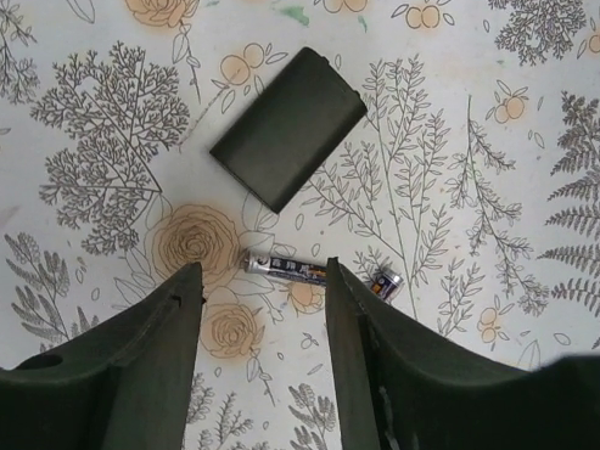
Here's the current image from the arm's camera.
1. Would a 20 mm slot accommodate the flat black cover near <289, 129> widthwise?
no
2. Can u tell how long the flat black cover near <289, 129> is
Measure in mm.
~62 mm
